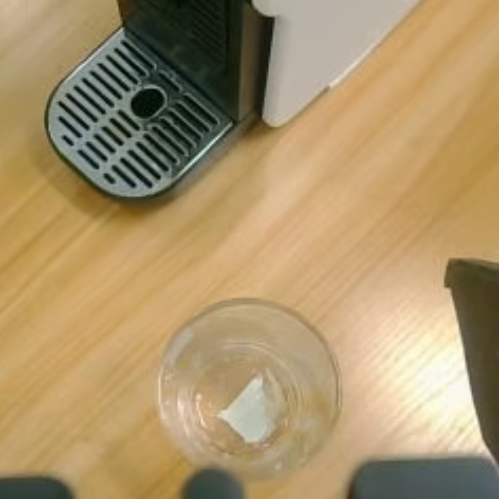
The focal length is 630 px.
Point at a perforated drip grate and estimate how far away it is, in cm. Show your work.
Position in the image: (132, 121)
Edges: (74, 70), (187, 175)
Size in pixels = sqrt((187 - 74)**2 + (175 - 70)**2) = 154 px
Real size ~ 8.3 cm
Distance = focal length * real size / size in pixels = 630 * 8.3 / 154 = 34.0 cm
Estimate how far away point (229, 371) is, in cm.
32.6
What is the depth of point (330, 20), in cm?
28.7
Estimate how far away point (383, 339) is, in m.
0.329
